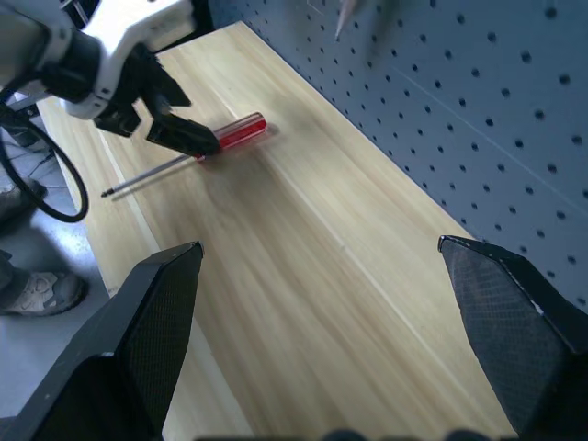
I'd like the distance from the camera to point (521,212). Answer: About 0.255 meters
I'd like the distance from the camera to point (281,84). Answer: About 0.435 meters
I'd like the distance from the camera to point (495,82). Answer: About 0.220 meters
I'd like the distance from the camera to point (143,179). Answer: About 0.369 meters
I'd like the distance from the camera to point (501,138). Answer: About 0.238 meters
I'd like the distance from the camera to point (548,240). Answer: About 0.248 meters
